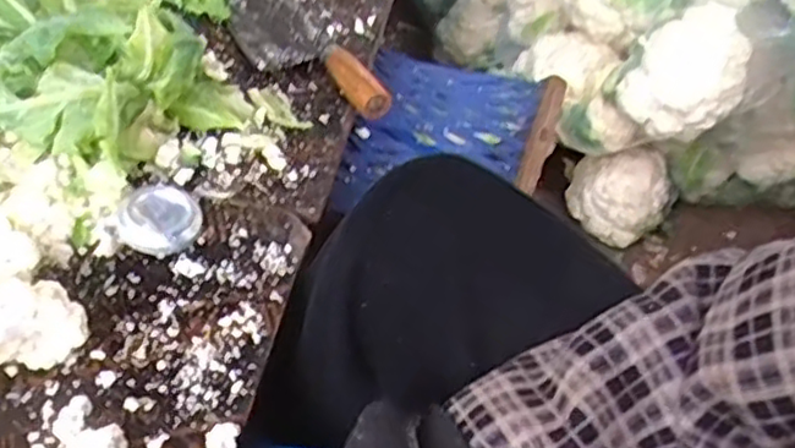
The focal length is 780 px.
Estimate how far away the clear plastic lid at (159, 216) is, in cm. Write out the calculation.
Opposite edges: (117, 220), (202, 220)
Real span ~ 6.6 cm
Span in the image = 202 - 117 = 85 px
Distance = focal length * real span / span in the image = 780 * 6.6 / 85 = 60.6 cm
